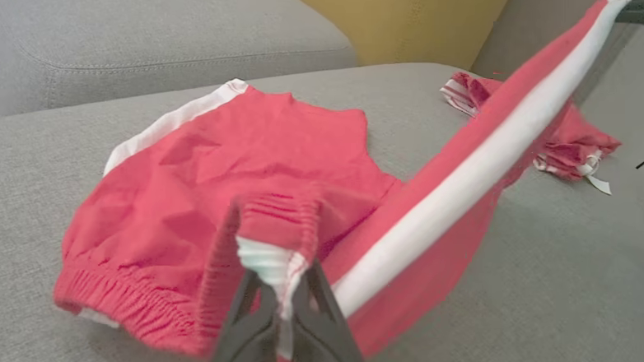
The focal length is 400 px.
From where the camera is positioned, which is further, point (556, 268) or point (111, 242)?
point (556, 268)

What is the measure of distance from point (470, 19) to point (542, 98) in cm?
75.2

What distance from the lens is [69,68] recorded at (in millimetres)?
454

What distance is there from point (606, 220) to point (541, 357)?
224mm

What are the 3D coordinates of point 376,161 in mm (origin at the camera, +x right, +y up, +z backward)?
(46, 16, -354)

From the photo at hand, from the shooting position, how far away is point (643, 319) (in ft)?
1.040

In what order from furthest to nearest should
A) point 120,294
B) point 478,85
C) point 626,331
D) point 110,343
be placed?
point 478,85, point 626,331, point 110,343, point 120,294

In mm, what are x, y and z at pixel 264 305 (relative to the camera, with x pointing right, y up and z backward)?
(-12, -26, -81)

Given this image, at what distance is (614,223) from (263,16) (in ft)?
1.815

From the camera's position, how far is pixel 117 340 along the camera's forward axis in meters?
0.173

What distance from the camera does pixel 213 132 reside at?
1.021ft

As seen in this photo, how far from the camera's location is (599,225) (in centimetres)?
39.5

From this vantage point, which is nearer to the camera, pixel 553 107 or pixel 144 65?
pixel 553 107

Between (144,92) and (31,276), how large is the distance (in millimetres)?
361

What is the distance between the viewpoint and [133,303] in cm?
14.6

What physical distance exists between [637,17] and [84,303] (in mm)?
349

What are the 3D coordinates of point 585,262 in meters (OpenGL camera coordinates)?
(0.216, -0.067, -0.342)

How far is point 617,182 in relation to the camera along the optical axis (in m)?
0.489

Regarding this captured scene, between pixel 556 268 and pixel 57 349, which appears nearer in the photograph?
pixel 57 349

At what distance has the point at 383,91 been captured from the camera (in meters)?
0.501

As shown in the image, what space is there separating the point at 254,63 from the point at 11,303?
1.621 ft

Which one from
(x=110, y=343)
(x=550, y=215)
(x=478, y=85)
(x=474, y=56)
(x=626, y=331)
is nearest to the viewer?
(x=110, y=343)

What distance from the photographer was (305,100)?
42.6 cm
